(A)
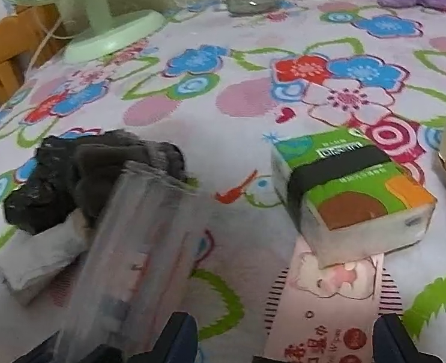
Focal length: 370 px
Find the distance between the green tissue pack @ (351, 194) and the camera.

Estimated at 5.7 inches.

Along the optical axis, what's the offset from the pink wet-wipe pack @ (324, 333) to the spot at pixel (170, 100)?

Depth difference is 7.6 inches.

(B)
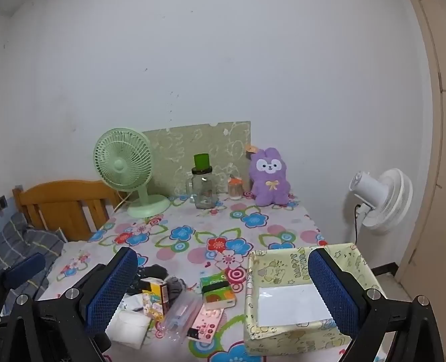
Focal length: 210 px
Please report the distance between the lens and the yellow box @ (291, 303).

About 11.5 inches from the camera.

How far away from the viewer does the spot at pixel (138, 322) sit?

Somewhere near 10.9 inches.

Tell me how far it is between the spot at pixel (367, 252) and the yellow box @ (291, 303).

Just about 39.5 inches.

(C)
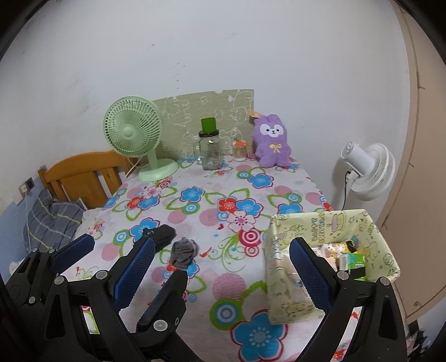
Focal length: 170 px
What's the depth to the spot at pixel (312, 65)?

Estimated at 19.7 inches.

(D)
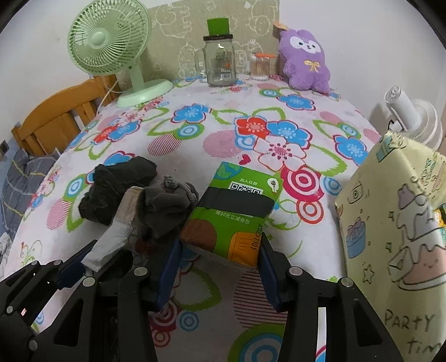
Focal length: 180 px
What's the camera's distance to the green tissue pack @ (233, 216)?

4.2 inches, roughly.

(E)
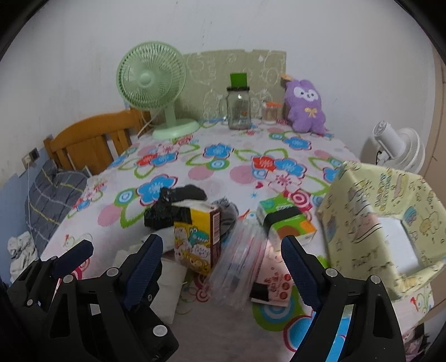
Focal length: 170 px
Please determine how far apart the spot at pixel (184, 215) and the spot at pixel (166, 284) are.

They're about 3.1 inches apart.

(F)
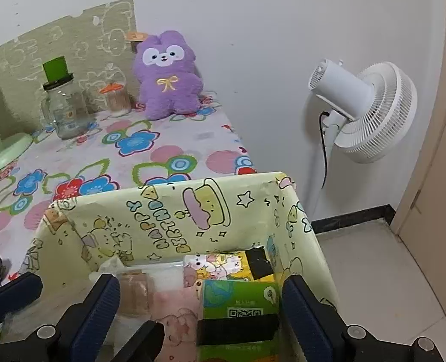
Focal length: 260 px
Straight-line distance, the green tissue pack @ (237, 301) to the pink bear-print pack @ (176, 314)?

Just about 1.9 inches.

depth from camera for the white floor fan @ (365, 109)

It's about 21.7 inches away.

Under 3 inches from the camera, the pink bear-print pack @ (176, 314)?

nope

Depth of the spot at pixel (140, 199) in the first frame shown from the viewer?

Looks like 6.0 inches.

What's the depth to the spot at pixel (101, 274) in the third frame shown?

2.5 inches from the camera.

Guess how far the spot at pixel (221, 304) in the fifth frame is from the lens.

Around 5.9 inches.

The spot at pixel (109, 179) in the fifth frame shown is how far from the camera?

It's 14.2 inches away.

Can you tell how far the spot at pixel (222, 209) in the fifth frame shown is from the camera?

Somewhere near 7.7 inches.

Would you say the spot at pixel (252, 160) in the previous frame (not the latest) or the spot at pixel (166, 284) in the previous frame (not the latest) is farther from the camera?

It's the spot at pixel (252, 160) in the previous frame (not the latest).

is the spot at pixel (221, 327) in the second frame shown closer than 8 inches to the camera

nope

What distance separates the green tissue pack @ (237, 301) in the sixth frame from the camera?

About 6.1 inches from the camera.

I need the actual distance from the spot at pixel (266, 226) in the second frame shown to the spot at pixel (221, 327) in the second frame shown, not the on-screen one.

Roughly 13.3 inches in a straight line.

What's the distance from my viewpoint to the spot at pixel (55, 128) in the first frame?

13.5 inches, roughly.

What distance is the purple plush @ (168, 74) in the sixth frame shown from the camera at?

I'd estimate 19.9 inches.

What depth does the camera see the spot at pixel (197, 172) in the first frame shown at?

I'd estimate 9.0 inches.

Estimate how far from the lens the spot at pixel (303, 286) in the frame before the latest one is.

It's roughly 2.8 inches from the lens.

